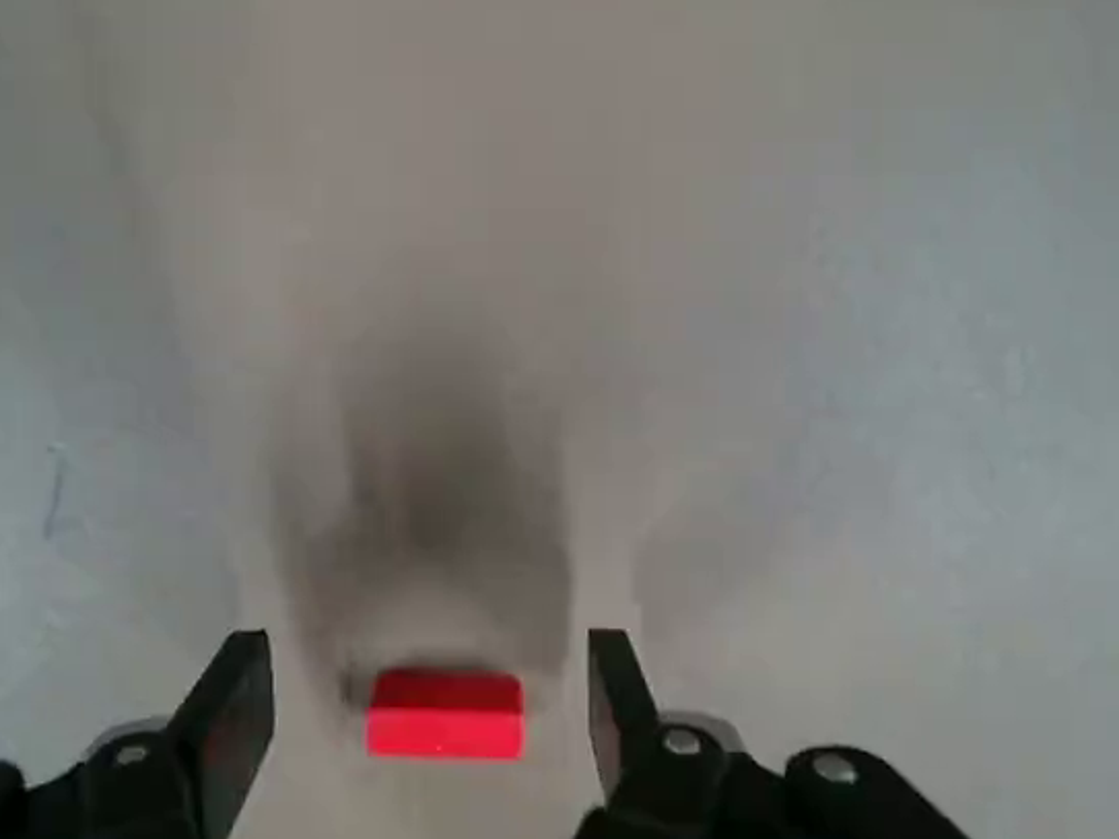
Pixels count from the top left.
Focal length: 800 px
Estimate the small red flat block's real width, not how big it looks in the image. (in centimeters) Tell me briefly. I'd put it at 1.8 centimetres.
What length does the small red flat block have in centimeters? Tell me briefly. About 3.2 centimetres.
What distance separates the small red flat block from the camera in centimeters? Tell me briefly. Maybe 15.9 centimetres.
